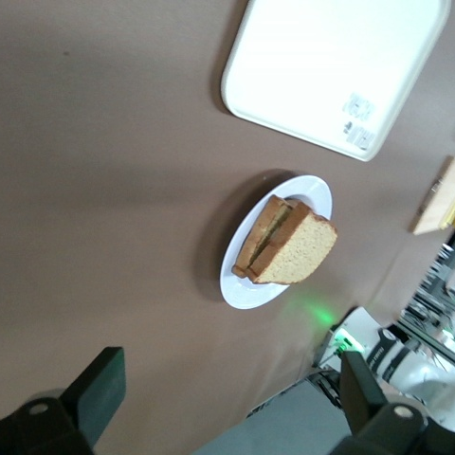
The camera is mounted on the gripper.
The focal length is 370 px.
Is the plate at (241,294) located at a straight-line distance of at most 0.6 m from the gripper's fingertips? Yes
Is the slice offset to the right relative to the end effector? Yes
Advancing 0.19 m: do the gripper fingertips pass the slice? No
